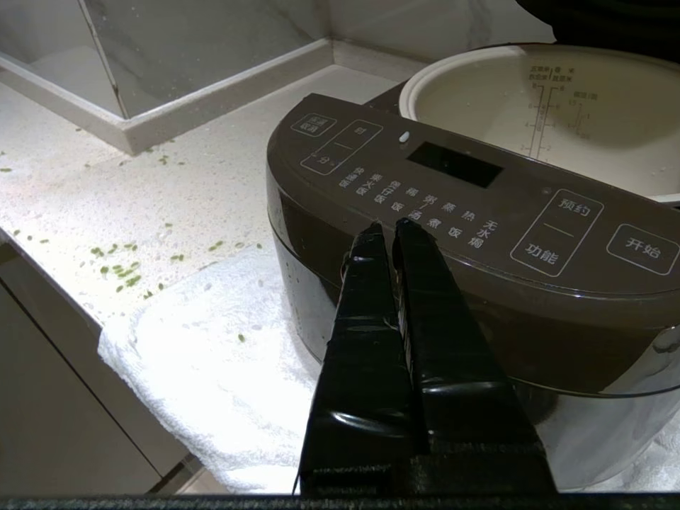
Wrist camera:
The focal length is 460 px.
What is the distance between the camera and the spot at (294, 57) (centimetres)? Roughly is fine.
It's about 75 centimetres away.
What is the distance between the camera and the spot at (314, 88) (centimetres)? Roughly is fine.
It's about 75 centimetres away.
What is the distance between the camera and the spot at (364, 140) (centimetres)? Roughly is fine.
It's about 23 centimetres away.
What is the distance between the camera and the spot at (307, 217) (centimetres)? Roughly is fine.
It's about 20 centimetres away.
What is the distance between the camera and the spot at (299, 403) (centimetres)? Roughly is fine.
It's about 33 centimetres away.
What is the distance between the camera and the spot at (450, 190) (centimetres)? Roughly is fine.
It's about 19 centimetres away.
